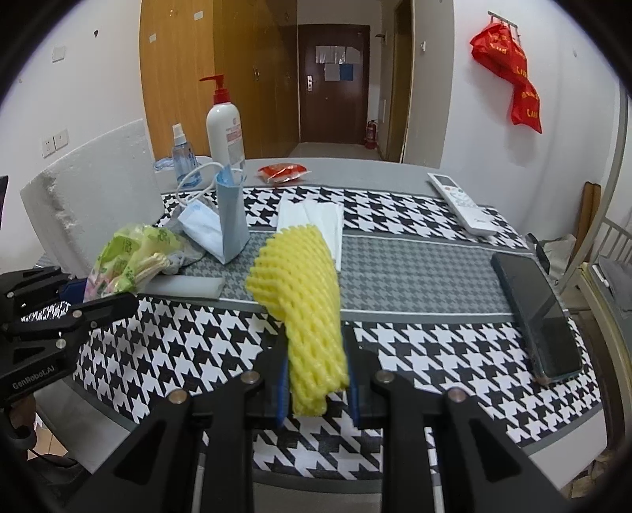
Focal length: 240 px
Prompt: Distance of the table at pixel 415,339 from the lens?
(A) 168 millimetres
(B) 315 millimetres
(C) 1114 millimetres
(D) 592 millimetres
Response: (A) 168 millimetres

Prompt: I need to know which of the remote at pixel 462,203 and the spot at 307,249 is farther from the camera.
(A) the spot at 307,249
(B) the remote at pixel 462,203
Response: (B) the remote at pixel 462,203

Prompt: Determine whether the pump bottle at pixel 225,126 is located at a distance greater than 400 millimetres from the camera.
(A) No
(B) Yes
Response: (A) No

